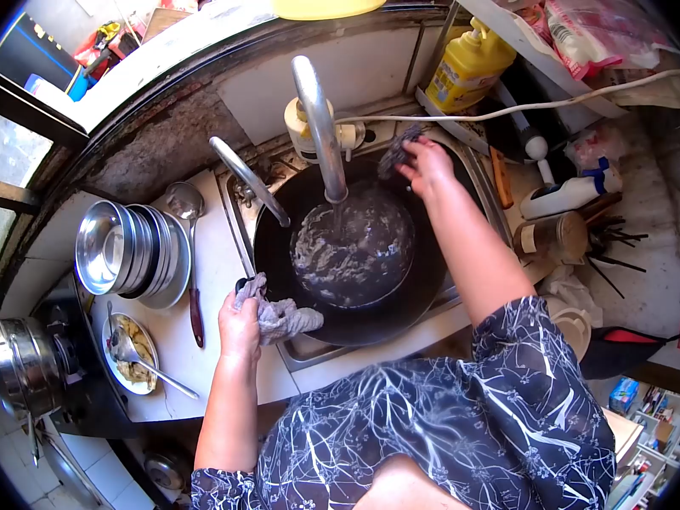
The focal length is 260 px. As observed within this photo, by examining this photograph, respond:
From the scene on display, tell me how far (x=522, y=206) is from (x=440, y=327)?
32.5 cm

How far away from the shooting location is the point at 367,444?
0.209 metres

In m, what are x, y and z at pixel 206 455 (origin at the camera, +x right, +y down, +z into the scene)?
(-0.182, 0.275, 0.243)

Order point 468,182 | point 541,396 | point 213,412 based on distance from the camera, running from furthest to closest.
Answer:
point 468,182, point 213,412, point 541,396

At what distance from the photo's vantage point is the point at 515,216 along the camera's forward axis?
0.474 meters

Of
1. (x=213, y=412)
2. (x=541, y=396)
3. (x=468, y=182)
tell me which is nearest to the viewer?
(x=541, y=396)

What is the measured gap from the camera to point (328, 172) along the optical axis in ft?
0.641

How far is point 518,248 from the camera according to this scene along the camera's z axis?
455mm

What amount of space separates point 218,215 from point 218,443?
15.92 inches

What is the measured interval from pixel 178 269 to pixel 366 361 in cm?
39.5

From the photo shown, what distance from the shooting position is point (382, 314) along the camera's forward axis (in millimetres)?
511

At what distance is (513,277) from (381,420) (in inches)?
8.77

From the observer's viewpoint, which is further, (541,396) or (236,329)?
(236,329)

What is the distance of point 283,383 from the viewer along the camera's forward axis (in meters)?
0.471

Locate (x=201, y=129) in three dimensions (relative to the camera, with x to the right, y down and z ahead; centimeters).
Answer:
(-23.6, -21.4, 36.4)

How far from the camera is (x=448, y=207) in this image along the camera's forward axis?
0.328 meters

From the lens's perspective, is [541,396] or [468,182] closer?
[541,396]

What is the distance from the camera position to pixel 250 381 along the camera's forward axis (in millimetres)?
317

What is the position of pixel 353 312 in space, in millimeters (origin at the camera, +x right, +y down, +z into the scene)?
(28, 116, 519)

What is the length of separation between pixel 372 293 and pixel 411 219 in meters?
0.172

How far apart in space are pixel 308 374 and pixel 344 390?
0.180m

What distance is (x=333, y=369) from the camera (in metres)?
0.465
